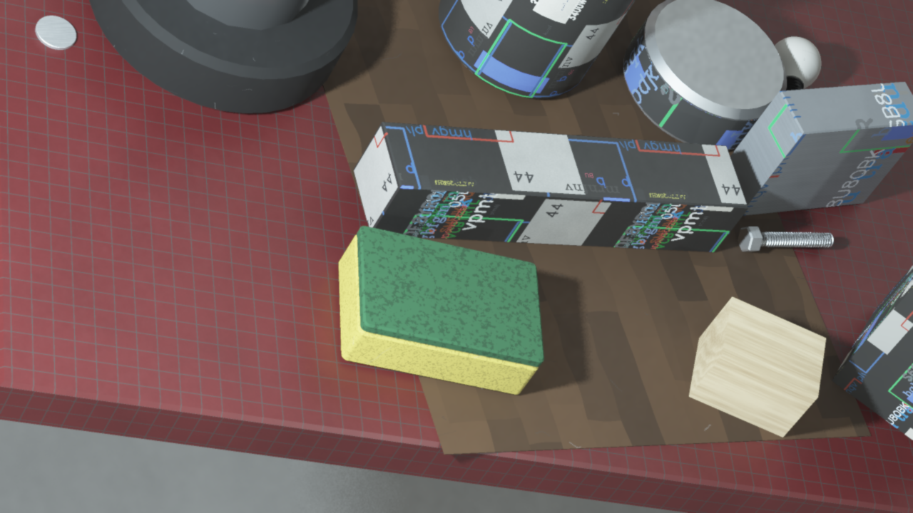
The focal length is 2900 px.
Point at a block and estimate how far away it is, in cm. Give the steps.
Position in the image: (757, 367)
Edge pixels: (698, 341), (818, 393)
Size in pixels = √((818 − 698)² + (393 − 341)²) = 131 px
Real size ≈ 6.9 cm
Depth = focal length × real size / size in pixels = 2900 × 6.9 / 131 = 152.7 cm
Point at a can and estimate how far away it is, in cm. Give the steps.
Position in the image: (702, 71)
Edge pixels: (644, 22), (757, 118)
Size in pixels = √((757 − 644)² + (118 − 22)²) = 148 px
Real size ≈ 8.0 cm
Depth = focal length × real size / size in pixels = 2900 × 8.0 / 148 = 156.8 cm
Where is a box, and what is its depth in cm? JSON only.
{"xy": [823, 146], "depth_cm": 150.6}
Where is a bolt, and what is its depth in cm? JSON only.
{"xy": [782, 239], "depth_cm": 152.7}
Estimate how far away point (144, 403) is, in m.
1.312
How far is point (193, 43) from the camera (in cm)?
140.6
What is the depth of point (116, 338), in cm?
132.7
